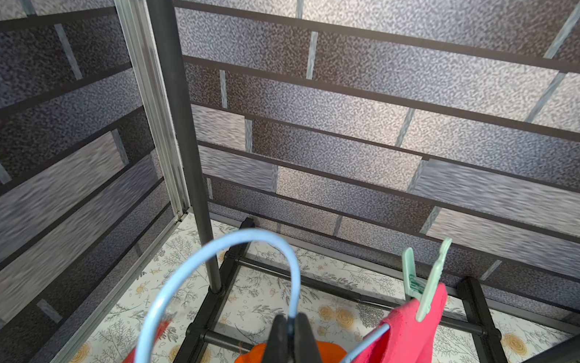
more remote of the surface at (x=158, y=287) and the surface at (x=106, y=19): surface at (x=158, y=287)
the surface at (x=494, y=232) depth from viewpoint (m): 0.52
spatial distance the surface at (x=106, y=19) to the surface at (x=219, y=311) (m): 0.54
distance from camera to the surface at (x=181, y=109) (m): 0.26
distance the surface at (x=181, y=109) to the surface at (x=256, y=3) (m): 0.25
